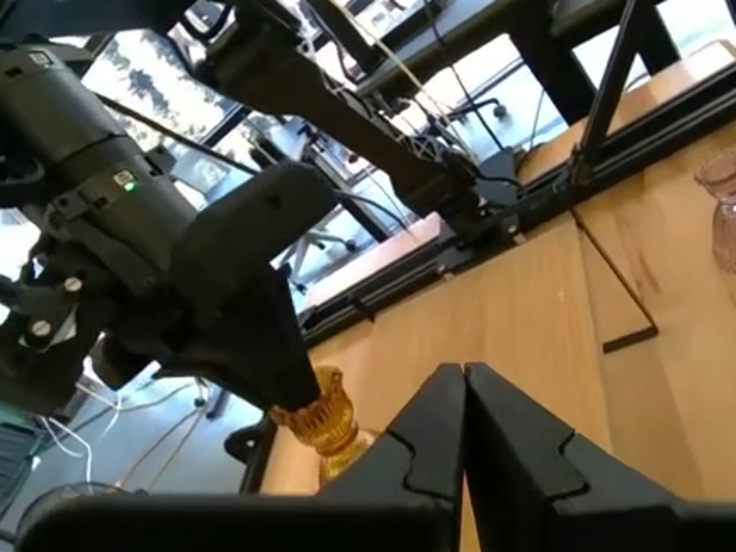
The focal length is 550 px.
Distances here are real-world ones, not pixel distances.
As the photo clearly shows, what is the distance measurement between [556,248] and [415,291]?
225mm

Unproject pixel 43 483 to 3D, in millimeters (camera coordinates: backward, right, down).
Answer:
(-3847, -2202, 1415)

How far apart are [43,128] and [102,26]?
0.121m

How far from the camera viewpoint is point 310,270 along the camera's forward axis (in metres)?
3.480

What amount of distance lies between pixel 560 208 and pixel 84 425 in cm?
440.6

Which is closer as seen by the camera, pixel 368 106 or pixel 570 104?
pixel 368 106

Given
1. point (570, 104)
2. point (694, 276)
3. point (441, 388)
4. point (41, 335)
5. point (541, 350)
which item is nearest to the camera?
point (441, 388)

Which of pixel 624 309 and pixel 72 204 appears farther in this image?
pixel 624 309

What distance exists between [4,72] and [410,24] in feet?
3.252

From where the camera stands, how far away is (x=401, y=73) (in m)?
1.059

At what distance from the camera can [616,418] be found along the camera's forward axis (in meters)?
0.430

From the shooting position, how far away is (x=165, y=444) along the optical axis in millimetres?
3254

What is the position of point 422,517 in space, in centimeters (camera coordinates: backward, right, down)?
(-3.4, 0.3, 1.5)

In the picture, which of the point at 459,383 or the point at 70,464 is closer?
the point at 459,383

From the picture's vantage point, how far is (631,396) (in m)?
0.433

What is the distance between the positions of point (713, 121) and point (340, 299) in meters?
0.565

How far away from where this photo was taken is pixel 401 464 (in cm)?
6.4

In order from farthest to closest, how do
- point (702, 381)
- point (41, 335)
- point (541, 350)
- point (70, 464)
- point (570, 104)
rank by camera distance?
point (70, 464) > point (570, 104) > point (541, 350) > point (702, 381) > point (41, 335)

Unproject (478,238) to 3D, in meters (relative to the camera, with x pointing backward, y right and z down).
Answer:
(-0.713, 0.146, -0.049)

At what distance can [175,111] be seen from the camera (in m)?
3.614

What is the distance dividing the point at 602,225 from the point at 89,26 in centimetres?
50.6

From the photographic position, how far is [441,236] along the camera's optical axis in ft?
2.595

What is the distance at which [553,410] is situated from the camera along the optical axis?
1.570 ft
